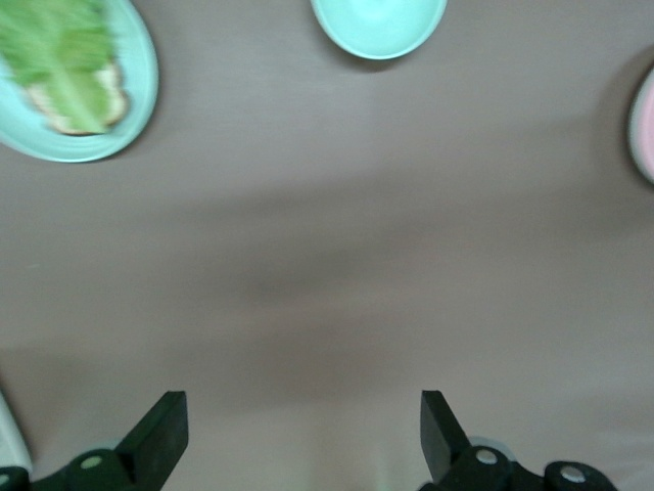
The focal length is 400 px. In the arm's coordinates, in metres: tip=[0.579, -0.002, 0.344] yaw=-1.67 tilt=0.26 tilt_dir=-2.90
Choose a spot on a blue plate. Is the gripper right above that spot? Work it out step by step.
Blue plate: at (375, 30)
Where the gripper would land: (296, 207)
Error right in the picture ≈ 0.098 m
Error up in the picture ≈ 0.200 m
Picture right, in the arm's axes = (cos(yaw), sin(yaw)) = (cos(-1.67), sin(-1.67)) = (-0.099, -0.995)
Picture up, in the arm's axes = (-sin(yaw), cos(yaw)) = (0.995, -0.099)
Move = error right × picture right + error up × picture up = 0.098 × (-0.099, -0.995) + 0.200 × (0.995, -0.099) = (0.189, -0.117) m
Goal = tip + move = (0.579, -0.002) + (0.189, -0.117) = (0.768, -0.119) m
Length of the move = √(0.189² + (-0.117)²) = 0.222 m
Lined up (within 0.02 m)? 0.222 ≥ 0.02, so no
